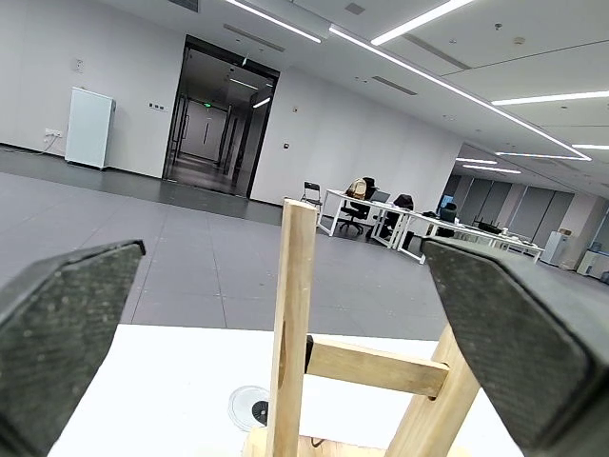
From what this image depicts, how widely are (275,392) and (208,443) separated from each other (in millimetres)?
179

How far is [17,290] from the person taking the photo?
0.063m

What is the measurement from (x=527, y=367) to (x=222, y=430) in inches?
13.53

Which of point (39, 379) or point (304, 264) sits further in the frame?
point (304, 264)

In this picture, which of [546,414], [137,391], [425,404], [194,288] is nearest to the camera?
[546,414]

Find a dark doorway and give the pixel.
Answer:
(214, 124)

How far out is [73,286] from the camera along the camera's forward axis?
7.3 cm

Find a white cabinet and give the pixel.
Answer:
(91, 129)

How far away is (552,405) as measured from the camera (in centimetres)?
6.0

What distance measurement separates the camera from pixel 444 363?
241 millimetres

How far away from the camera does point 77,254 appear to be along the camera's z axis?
77mm

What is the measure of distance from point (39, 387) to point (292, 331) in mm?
130

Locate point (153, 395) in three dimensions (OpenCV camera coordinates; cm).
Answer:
(-17.1, 18.8, 34.2)

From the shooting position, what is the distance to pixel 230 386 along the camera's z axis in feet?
1.255

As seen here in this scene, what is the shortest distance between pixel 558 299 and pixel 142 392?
407 millimetres

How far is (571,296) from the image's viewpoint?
0.208 ft

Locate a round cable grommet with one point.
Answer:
(252,407)

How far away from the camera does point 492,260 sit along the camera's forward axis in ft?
0.236

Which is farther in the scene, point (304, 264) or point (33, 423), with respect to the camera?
point (304, 264)

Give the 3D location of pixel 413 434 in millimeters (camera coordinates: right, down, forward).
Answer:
(98, 169, 247)
